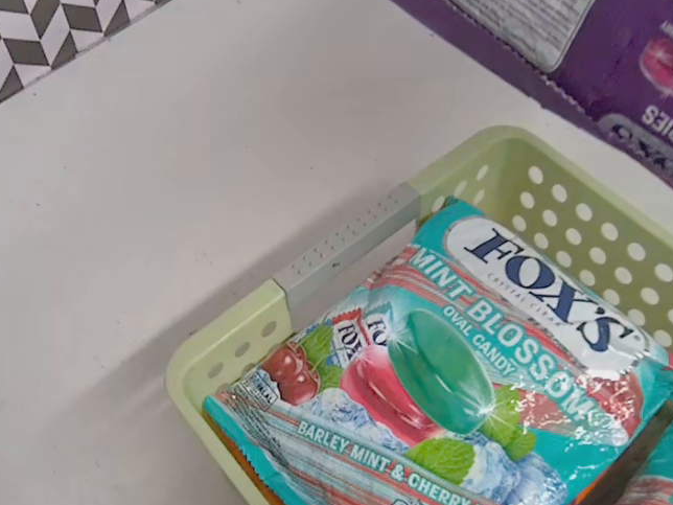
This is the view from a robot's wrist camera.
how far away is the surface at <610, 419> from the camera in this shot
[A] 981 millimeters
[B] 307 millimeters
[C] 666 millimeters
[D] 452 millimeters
[B] 307 millimeters
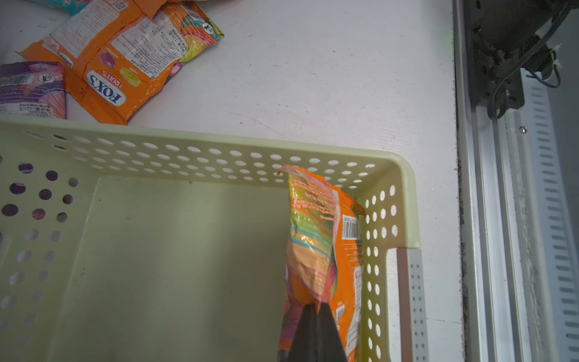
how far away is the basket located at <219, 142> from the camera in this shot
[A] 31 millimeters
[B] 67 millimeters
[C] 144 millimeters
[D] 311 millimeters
[C] 144 millimeters
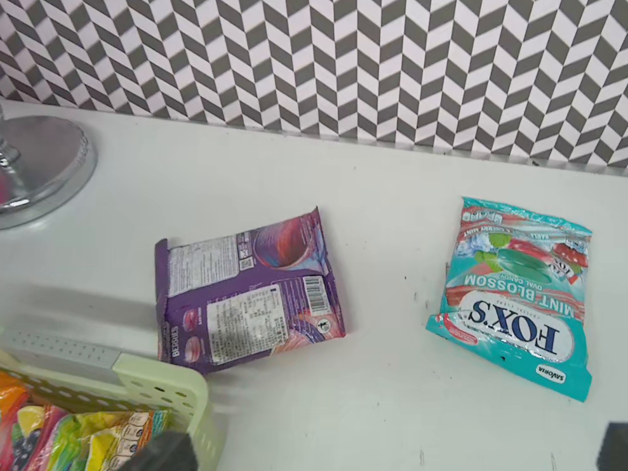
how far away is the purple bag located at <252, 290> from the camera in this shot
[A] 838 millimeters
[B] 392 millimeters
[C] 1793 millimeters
[B] 392 millimeters
